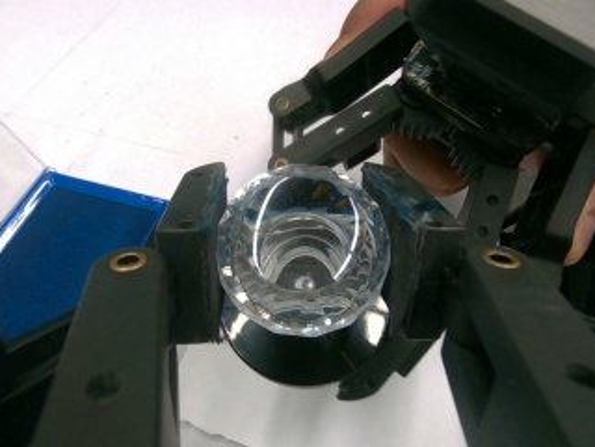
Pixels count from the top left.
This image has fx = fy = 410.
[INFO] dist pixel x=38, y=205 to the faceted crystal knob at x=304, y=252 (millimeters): 196
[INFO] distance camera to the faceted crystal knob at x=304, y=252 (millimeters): 89
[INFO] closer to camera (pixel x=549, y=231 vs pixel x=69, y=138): pixel x=549, y=231
